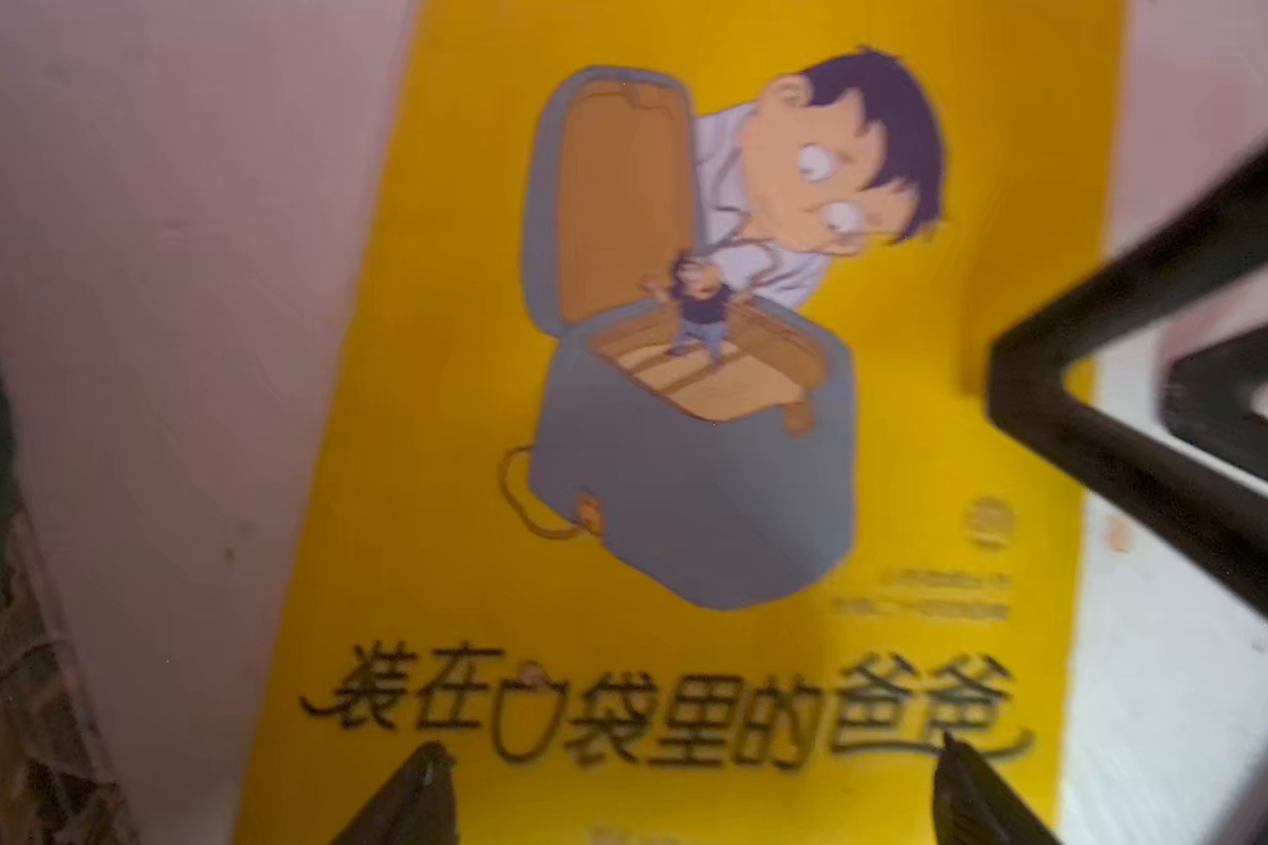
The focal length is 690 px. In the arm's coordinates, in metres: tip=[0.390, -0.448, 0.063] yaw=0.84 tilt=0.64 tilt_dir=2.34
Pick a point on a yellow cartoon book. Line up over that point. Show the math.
Yellow cartoon book: pixel (711, 430)
Going straight down, the gripper lands at: (674, 713)
Gap right in the image ≈ 0.008 m
Gap up in the image ≈ 0.051 m
Image right, in the arm's axes = (cos(yaw), sin(yaw)) = (cos(0.84), sin(0.84)) = (0.667, 0.745)
Image up, in the arm's axes = (-sin(yaw), cos(yaw)) = (-0.745, 0.667)
Move = gap right · image right + gap up · image up = 0.008 · (0.667, 0.745) + 0.051 · (-0.745, 0.667) = (-0.033, 0.040) m
Goal = tip + move = (0.390, -0.448) + (-0.033, 0.040) = (0.357, -0.408) m
Distance to move = √((-0.033)² + 0.040²) = 0.052 m
Lined up already (within 0.02 m)? 0.052 ≥ 0.02, so no
